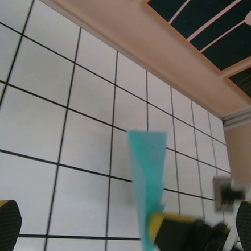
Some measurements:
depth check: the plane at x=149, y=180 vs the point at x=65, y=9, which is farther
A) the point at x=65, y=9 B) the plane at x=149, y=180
A

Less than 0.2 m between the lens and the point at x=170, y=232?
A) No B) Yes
A

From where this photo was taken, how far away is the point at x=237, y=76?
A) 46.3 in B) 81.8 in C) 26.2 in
C

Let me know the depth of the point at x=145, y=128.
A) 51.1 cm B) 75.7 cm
A

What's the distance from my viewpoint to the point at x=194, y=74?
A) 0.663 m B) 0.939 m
A

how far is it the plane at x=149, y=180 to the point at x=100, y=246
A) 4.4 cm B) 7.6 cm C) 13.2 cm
C

